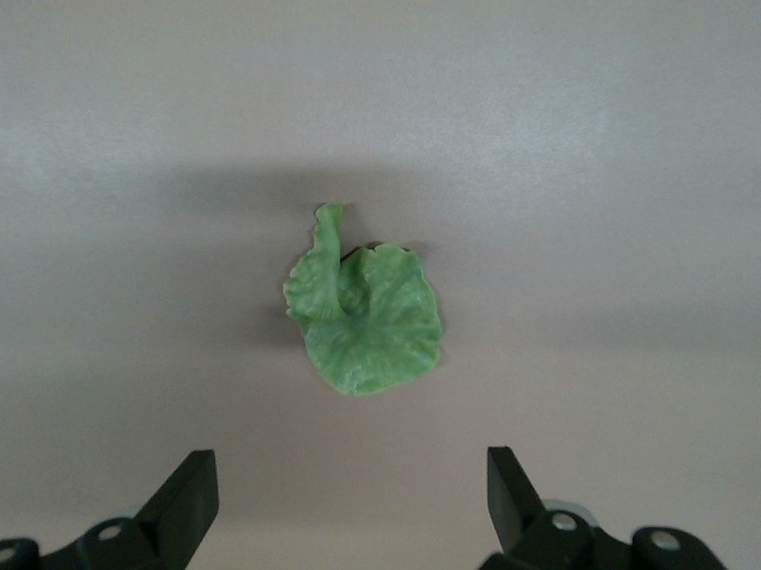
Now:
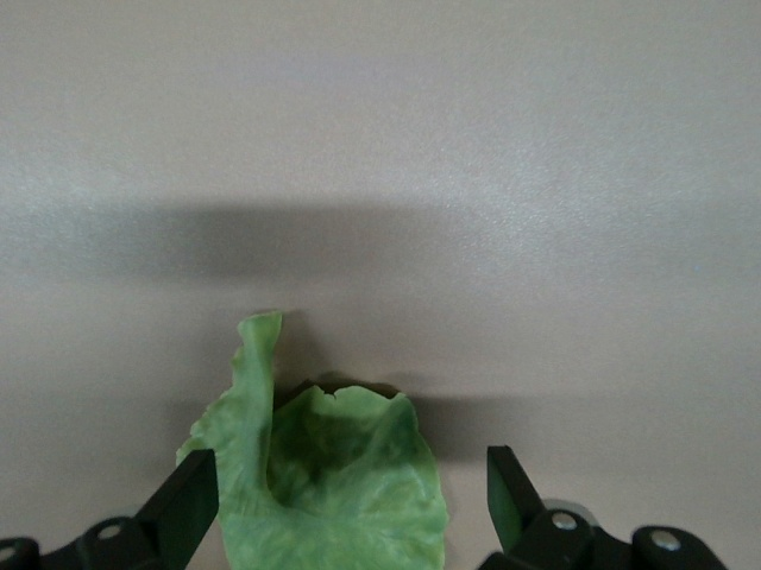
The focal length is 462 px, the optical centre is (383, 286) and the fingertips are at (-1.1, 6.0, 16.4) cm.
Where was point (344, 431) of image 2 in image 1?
[380, 272]
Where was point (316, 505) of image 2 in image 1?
[364, 317]
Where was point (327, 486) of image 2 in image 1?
[370, 305]
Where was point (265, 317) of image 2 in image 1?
[333, 205]
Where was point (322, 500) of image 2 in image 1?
[367, 314]
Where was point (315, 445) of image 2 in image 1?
[364, 280]
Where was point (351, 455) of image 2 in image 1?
[385, 287]
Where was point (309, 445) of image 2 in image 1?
[360, 281]
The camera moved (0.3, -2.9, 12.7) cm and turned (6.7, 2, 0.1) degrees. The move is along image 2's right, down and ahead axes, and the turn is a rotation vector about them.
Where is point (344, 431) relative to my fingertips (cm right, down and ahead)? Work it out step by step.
Same point in image 1: (380, 272)
Lens distortion: small
With the camera's turn undone = (380, 272) rotated by (-6.7, -2, -0.1) degrees = (364, 326)
Shift in y = 326 - 431 = -105 px
Pixels from centre = 326 - 286 = 40 px
Depth = (focal length * move down - pixels from centre * move ahead) / shift = (462 * (-2.9) - 40 * 12.7) / (-105) = (-1339.8 - 508) / (-105) = -1847.8 / (-105) = 17.6 cm
Right of the camera = (x - centre x) * depth / focal length = (344 - 383) * 17.6 / 462 = -1.5 cm
Down from the camera = (y - centre y) * depth / focal length = (431 - 286) * 17.6 / 462 = 5.5 cm
Offset = (right, down, depth) - fingertips = (-1.5, 5.5, 17.6) - (-1.1, 6.0, 16.4) = (-0.4, -0.5, 1.2) cm
Between the fingers? maybe
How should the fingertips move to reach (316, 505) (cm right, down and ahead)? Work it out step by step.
Same point in image 1: (364, 317)
Lens distortion: small
With the camera's turn undone = (364, 317) rotated by (-6.7, -2, -0.1) degrees = (347, 372)
Shift in y = 372 - 505 = -133 px
Pixels from centre = 372 - 286 = 86 px
Depth = (focal length * move down - pixels from centre * move ahead) / shift = (462 * (-2.9) - 86 * 12.7) / (-133) = (-1339.8 - 1092.2) / (-133) = -2432 / (-133) = 18.3 cm
Right of the camera = (x - centre x) * depth / focal length = (316 - 383) * 18.3 / 462 = -2.7 cm
Down from the camera = (y - centre y) * depth / focal length = (505 - 286) * 18.3 / 462 = 8.7 cm
Offset = (right, down, depth) - fingertips = (-2.7, 8.7, 18.3) - (-1.1, 6.0, 16.4) = (-1.6, 2.7, 1.9) cm
Between the fingers? no
